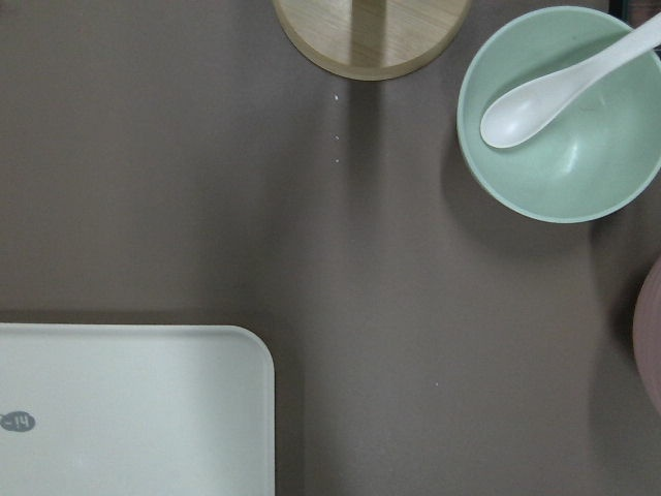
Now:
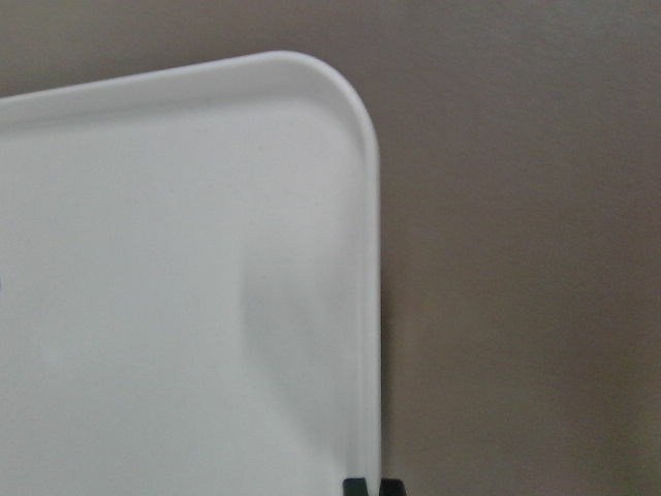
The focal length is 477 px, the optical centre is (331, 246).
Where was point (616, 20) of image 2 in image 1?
[105, 182]
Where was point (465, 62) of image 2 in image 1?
[21, 200]
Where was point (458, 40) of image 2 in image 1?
[15, 186]
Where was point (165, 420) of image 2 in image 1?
out of view
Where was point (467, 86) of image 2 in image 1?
[23, 216]
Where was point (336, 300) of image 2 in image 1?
out of view
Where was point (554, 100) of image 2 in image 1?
[75, 228]
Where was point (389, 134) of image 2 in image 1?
out of view
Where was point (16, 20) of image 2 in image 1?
out of view
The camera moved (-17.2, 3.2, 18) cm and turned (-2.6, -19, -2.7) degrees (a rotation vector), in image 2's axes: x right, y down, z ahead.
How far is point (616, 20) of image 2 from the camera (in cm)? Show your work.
Match in image 1: (105, 182)
Lens distortion: small
With the camera's turn undone = (105, 182) rotated by (2.6, 19, 2.7) degrees = (280, 160)
Disparity in x = 280 − 616 = -336 px
Pixels from centre = 280 − 331 = -51 px
Depth = (focal length × move right − pixels from centre × move ahead) / disparity = (477 × (-17.2) − (-51) × 18) / (-336) = (-8204.4 − (-918)) / (-336) = -7286.4 / (-336) = 21.7 cm
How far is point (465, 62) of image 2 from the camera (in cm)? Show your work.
Match in image 1: (21, 200)
Lens distortion: small
With the camera's turn undone = (21, 200) rotated by (2.6, 19, 2.7) degrees = (213, 176)
Disparity in x = 213 − 465 = -252 px
Pixels from centre = 213 − 331 = -118 px
Depth = (focal length × move right − pixels from centre × move ahead) / disparity = (477 × (-17.2) − (-118) × 18) / (-252) = (-8204.4 − (-2124)) / (-252) = -6080.4 / (-252) = 24.1 cm
